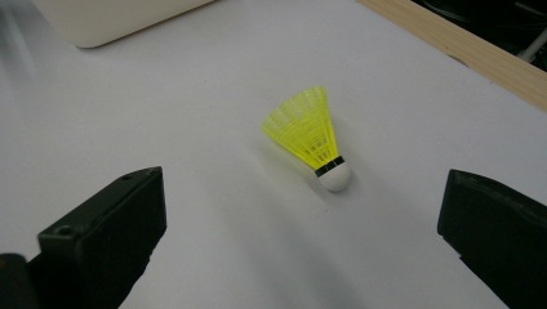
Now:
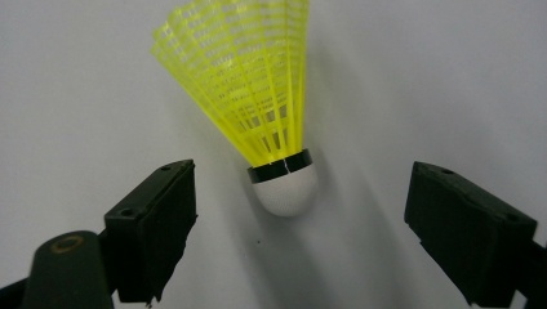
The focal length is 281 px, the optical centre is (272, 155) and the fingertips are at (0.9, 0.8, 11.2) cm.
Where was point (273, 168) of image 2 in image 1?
[326, 167]
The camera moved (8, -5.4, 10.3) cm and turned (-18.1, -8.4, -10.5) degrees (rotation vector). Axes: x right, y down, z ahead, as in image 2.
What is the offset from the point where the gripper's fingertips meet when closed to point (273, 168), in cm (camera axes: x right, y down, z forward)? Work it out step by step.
In image 1: (326, 167)
Lens distortion: small
With the camera's turn undone = (326, 167) rotated by (18.1, 8.4, 10.5) degrees = (378, 90)
Parallax in x = 378 - 273 = 105 px
Pixels from centre = 378 - 272 = 106 px
Depth = (focal length * move right - pixels from centre * move ahead) / parallax = (281 * 8 - 106 * 10.3) / 105 = (2248 - 1091.8) / 105 = 1156.2 / 105 = 11.0 cm
Right of the camera = (x - centre x) * depth / focal length = (273 - 272) * 11.0 / 281 = 0.0 cm
Down from the camera = (y - centre y) * depth / focal length = (168 - 155) * 11.0 / 281 = 0.5 cm
From the fingertips = (right, down, depth) - fingertips = (0.0, 0.5, 11.0) - (0.9, 0.8, 11.2) = (-0.9, -0.3, -0.2) cm
Would the fingertips close on that exact spot? yes
